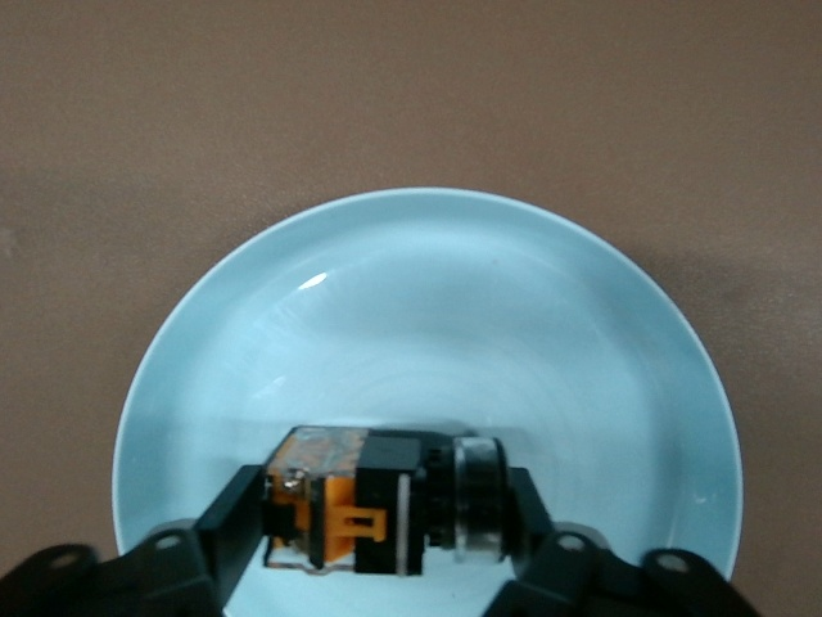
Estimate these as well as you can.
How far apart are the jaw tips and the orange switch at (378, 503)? 4.0 cm
